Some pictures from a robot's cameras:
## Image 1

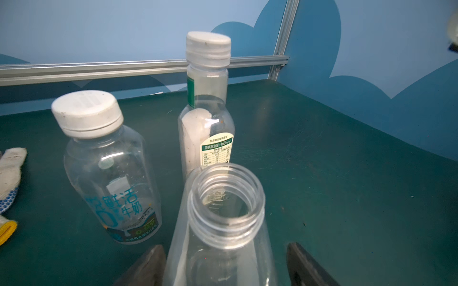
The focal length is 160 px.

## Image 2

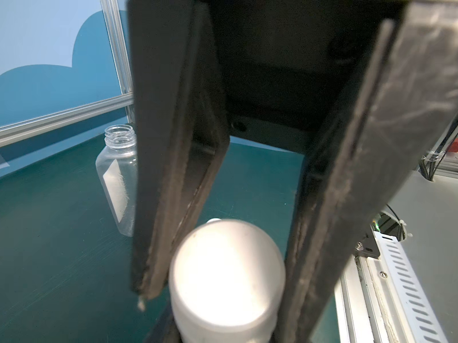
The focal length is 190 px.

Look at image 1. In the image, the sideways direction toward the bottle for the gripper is left.
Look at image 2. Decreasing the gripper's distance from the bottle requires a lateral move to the left.
